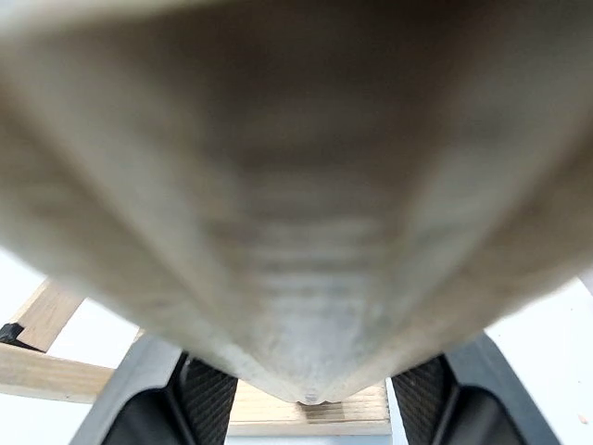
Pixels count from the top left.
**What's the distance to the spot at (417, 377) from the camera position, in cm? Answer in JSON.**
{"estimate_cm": 6.5}

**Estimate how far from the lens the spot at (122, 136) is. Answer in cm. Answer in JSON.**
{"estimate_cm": 3.2}

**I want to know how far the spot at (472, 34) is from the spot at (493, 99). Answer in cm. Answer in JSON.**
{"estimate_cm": 0.7}

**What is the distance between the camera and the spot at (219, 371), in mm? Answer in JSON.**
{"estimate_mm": 68}

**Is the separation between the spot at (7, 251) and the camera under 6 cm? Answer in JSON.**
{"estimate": true}

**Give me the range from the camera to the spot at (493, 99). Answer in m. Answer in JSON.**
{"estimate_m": 0.029}

